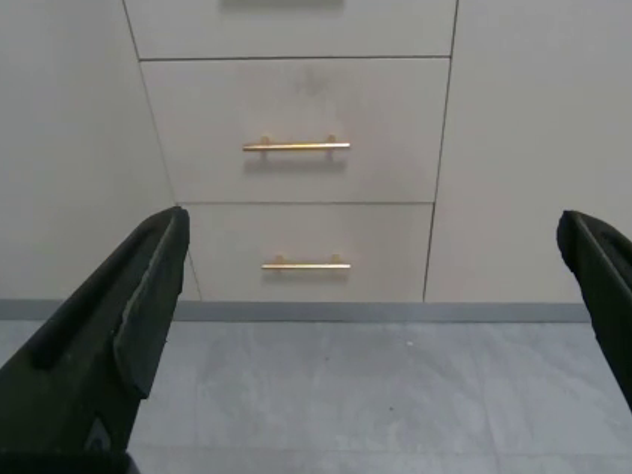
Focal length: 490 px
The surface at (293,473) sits 74.5 centimeters from the camera.
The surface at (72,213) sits 82.3 centimeters from the camera.
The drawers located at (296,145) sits 70.2 centimeters from the camera.
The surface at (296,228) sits 81.6 centimeters from the camera.
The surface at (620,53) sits 60.9 centimeters from the camera.
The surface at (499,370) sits 81.8 centimeters from the camera.
